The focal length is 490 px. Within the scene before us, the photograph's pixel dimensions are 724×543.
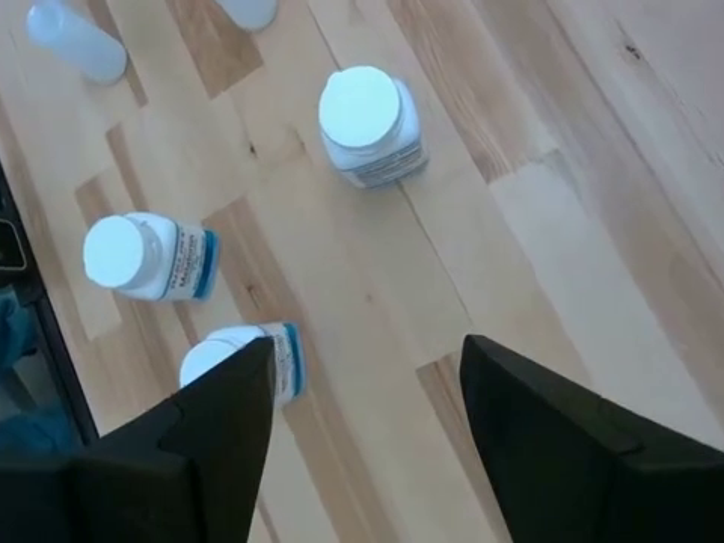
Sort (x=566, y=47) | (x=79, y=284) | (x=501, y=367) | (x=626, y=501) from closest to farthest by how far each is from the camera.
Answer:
(x=626, y=501)
(x=501, y=367)
(x=566, y=47)
(x=79, y=284)

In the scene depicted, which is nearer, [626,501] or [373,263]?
[626,501]

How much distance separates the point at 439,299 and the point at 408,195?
0.220 feet

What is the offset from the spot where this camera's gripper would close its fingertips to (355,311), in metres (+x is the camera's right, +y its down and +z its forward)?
(-0.007, 0.006, 0.200)

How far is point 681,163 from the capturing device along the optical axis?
0.909ft

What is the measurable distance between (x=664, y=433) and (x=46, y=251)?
1.354ft

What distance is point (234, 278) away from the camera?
0.328 meters

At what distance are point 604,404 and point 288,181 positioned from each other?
0.274 metres

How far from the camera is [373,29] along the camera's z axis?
1.041 feet

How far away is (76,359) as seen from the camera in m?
0.351

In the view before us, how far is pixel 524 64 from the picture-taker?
29.7cm

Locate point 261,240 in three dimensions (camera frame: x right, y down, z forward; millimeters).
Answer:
(-68, -21, 325)

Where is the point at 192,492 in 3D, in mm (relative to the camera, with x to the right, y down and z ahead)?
(-20, 26, 56)

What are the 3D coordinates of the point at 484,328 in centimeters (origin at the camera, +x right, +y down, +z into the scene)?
(7.1, 3.3, 29.3)

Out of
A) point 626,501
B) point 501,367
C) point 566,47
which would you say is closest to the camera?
point 626,501

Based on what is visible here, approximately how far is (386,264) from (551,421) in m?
0.235

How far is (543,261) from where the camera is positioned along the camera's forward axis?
28.8 centimetres

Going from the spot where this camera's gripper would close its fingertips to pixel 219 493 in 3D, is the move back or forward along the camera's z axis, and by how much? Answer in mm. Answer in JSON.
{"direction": "back", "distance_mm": 43}

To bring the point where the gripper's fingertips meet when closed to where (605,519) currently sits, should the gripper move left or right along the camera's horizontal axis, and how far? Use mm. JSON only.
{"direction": "right", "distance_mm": 28}

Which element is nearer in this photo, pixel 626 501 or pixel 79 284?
pixel 626 501

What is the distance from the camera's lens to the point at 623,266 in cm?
28.0

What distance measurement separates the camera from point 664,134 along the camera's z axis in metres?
0.279

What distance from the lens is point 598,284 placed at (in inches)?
11.11

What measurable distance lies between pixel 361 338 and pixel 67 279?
0.763 feet

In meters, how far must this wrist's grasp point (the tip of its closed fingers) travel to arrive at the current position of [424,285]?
0.196

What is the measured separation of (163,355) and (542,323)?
0.249m
